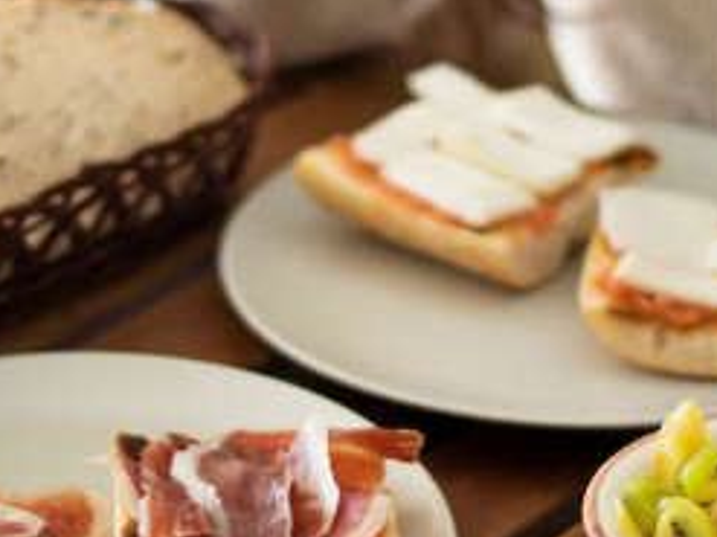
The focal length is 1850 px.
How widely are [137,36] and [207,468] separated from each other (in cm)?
45

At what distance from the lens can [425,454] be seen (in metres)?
0.98

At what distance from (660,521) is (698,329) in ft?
1.01

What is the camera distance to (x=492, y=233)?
111cm

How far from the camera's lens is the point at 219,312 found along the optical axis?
1.11m

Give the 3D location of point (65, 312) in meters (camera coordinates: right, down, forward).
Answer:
(-0.17, 0.03, 1.10)

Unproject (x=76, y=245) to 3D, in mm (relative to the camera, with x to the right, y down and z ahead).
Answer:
(-166, -14, 1095)

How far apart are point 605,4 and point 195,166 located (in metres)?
0.65

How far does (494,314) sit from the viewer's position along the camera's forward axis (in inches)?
43.8

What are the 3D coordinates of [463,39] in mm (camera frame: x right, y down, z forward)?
(99, -218, 1753)

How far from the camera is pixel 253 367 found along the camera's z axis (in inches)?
41.8

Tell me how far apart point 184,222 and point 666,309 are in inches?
12.8

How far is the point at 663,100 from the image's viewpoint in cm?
170

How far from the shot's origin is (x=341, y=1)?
1.44m

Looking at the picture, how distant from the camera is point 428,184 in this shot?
1140mm

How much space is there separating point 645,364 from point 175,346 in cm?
27

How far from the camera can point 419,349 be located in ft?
3.51

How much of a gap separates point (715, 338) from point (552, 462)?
0.42 ft

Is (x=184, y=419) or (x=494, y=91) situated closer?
(x=184, y=419)

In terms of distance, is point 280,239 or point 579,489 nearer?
point 579,489

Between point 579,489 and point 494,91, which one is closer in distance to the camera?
point 579,489
